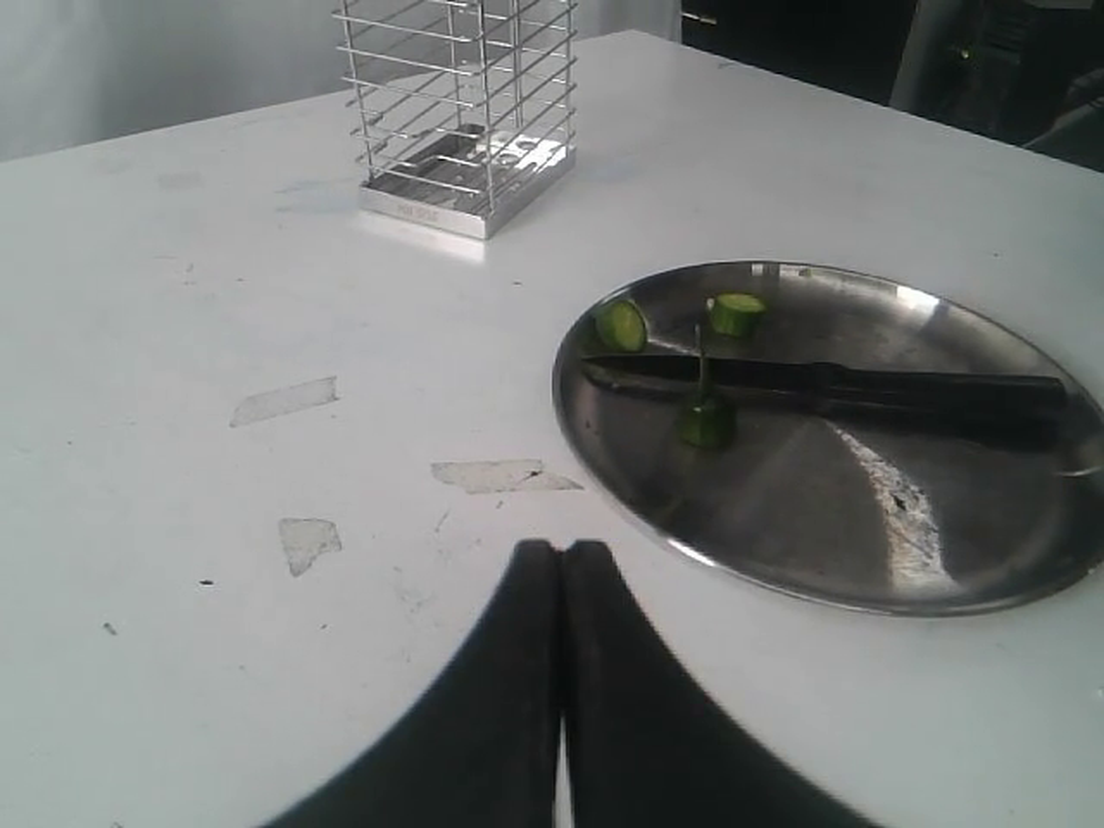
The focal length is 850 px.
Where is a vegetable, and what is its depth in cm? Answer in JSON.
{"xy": [733, 311], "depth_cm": 46.1}
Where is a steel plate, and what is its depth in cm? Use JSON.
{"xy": [840, 508], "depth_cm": 35.1}
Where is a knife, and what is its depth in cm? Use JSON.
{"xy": [975, 395], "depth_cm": 40.7}
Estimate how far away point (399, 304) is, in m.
0.48
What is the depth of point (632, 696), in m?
0.08
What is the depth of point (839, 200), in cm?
62.8
